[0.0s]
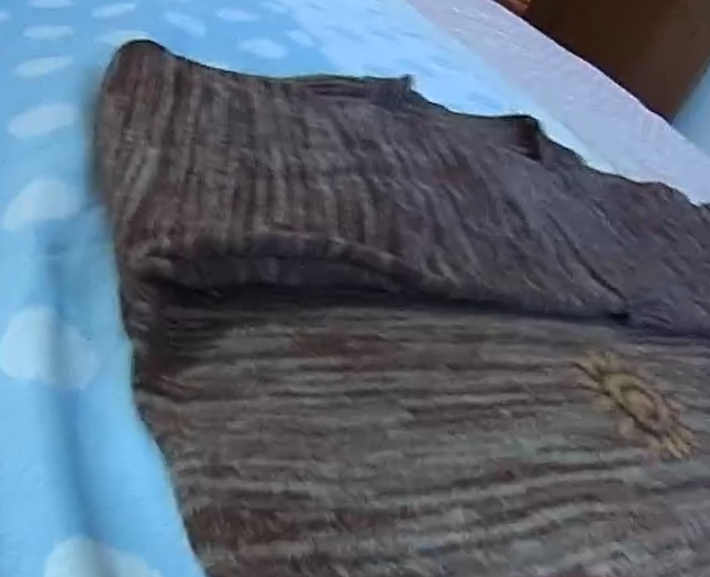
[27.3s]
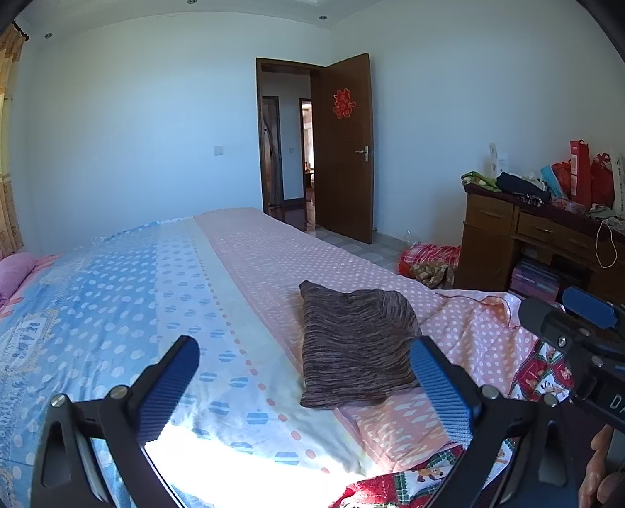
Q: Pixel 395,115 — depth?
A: 78.9in
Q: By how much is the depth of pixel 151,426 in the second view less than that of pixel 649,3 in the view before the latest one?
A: 90.5in
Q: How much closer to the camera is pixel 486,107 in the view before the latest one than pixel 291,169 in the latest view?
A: 155.4in
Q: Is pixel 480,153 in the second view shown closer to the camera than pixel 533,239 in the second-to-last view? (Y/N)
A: N
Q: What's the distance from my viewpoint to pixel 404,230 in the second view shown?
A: 89.9in
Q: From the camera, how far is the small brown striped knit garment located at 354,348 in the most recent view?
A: 13.1in
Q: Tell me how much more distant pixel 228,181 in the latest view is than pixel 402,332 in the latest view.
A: 80.7in
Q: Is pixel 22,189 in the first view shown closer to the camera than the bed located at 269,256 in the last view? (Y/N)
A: Y
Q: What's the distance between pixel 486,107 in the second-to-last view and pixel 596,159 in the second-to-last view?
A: 3.7in
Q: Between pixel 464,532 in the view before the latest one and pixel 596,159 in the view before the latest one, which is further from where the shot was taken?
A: pixel 596,159 in the view before the latest one
